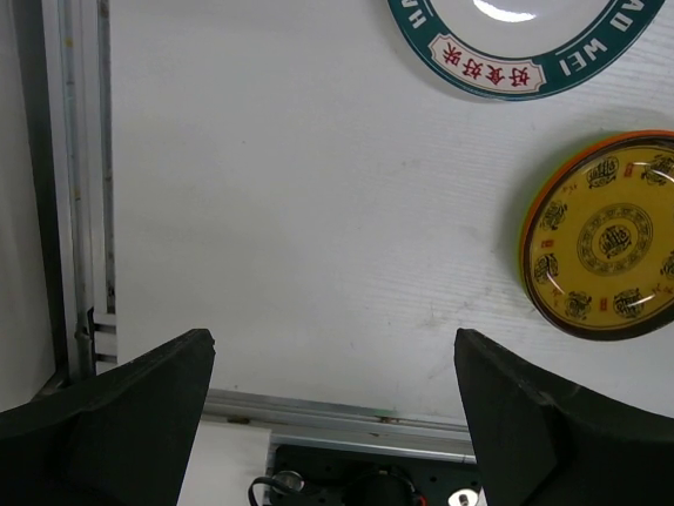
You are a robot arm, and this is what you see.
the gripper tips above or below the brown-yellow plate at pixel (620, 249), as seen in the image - below
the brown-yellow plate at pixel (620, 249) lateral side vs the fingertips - right
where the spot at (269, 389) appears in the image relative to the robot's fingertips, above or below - below
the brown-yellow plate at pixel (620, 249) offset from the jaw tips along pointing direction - 14.8 cm
